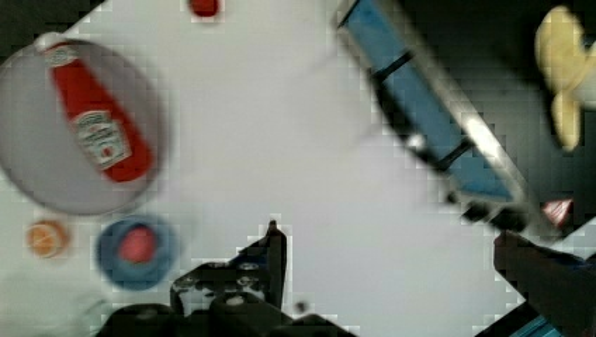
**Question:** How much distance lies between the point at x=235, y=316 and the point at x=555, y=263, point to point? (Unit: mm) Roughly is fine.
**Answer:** 101

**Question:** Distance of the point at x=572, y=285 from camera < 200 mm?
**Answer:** yes

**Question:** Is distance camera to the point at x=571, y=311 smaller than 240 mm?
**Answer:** yes

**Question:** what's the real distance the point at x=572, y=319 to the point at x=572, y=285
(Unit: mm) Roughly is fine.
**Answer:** 10

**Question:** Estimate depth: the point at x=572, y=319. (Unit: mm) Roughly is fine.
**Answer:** 123

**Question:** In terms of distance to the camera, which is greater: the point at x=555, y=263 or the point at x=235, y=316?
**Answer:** point at x=555, y=263

